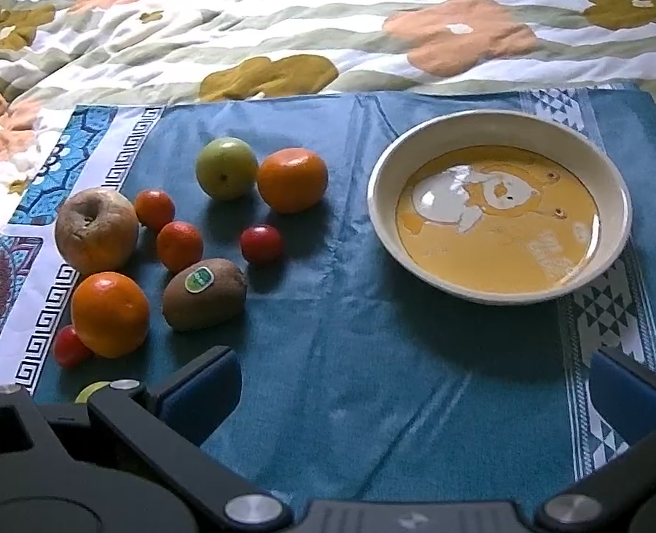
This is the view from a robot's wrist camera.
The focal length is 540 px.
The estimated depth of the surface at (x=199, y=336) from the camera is 388 millimetres.
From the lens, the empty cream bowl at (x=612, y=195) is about 379 millimetres away.
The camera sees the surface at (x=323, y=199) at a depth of 453 millimetres.
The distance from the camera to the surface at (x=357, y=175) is 465 millimetres.
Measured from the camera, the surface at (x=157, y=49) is 1062 millimetres away.
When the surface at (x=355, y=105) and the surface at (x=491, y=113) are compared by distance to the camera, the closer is the surface at (x=491, y=113).
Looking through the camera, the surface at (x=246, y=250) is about 410 millimetres away.
